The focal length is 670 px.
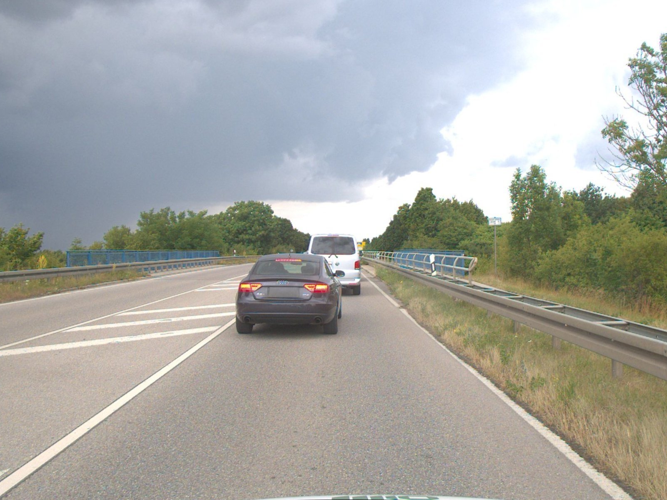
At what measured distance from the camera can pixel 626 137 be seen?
1620 centimetres

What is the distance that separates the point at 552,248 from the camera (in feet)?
90.0

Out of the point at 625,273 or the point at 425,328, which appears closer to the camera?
the point at 425,328

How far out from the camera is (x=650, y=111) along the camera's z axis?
1499cm

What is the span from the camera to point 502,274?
2986 cm

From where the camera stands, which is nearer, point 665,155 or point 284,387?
point 284,387

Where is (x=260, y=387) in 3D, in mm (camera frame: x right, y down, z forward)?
(-799, 1436, 7387)

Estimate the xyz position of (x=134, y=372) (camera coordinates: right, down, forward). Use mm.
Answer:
(-2426, 1429, 8281)

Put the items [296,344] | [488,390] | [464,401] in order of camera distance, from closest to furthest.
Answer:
[464,401] → [488,390] → [296,344]

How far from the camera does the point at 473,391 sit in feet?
23.3

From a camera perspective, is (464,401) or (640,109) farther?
(640,109)

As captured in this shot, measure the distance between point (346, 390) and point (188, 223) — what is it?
181ft

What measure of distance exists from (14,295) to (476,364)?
15639 millimetres

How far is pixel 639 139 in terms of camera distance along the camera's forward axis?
541 inches

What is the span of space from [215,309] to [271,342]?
20.4 feet

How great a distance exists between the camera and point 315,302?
1131cm

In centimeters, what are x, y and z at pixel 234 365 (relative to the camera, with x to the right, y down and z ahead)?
(-129, 143, 880)

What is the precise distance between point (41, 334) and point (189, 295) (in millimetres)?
9812

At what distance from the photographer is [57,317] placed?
1474 centimetres

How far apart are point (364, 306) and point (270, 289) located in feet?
22.9

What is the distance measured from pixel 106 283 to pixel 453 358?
21.3 metres

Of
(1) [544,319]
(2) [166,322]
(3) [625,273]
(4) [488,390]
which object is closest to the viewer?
(4) [488,390]

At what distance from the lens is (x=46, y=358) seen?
30.7ft
